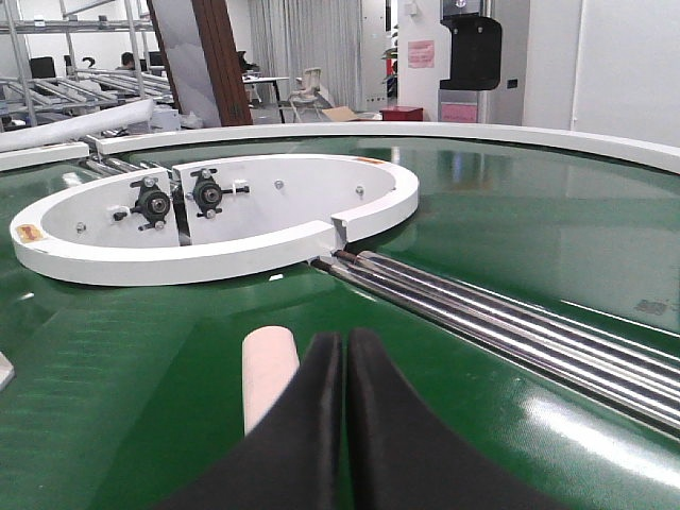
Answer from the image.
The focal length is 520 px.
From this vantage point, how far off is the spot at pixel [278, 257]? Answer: Roughly 63.7cm.
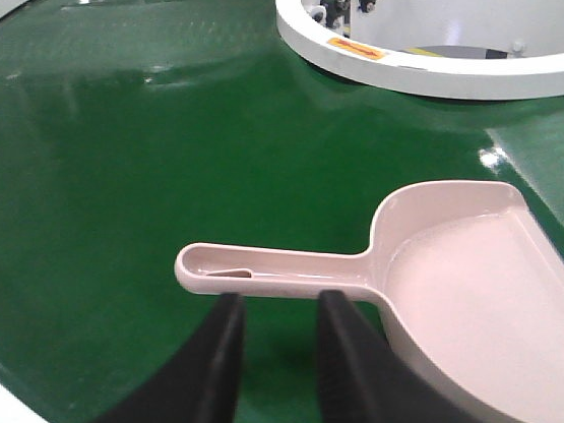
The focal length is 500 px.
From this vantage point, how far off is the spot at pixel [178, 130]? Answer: Roughly 58.0cm.
